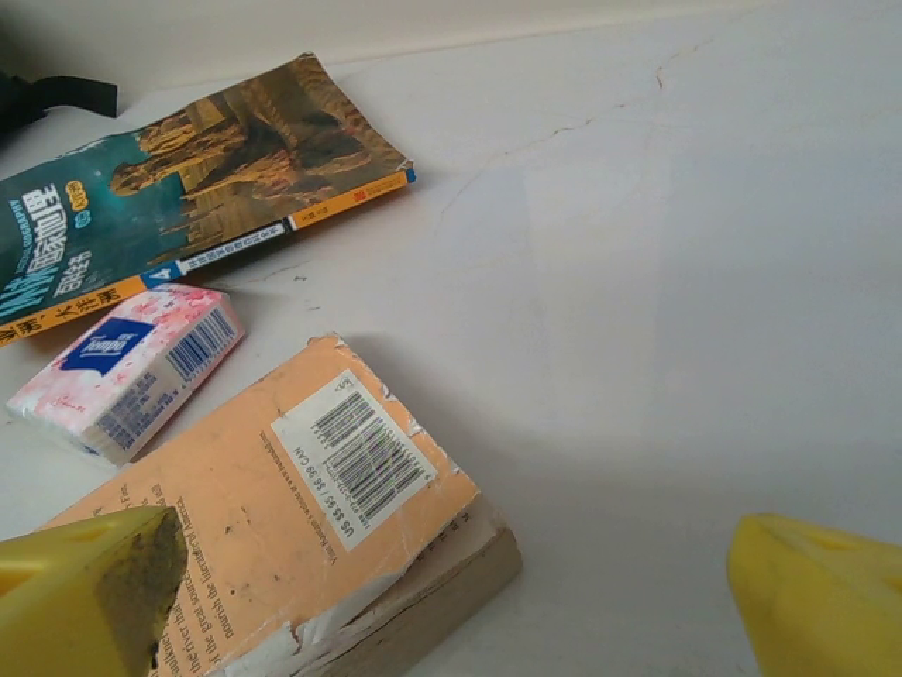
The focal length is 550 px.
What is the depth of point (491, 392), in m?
0.196
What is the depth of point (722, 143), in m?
0.257
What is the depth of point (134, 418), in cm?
20.3
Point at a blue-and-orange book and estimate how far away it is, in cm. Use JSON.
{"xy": [196, 169], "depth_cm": 32.1}
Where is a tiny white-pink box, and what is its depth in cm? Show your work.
Pixel: (128, 366)
Edges: (62, 437), (210, 290)
Apparent size = √((210 − 62)² + (437 − 290)²) = 209 px
Physical size ≈ 7.5 cm
Distance from the camera = focal length × physical size ÷ apparent size = 550 × 7.5 ÷ 209 = 19.7 cm
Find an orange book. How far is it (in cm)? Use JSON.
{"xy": [268, 523], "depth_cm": 15.7}
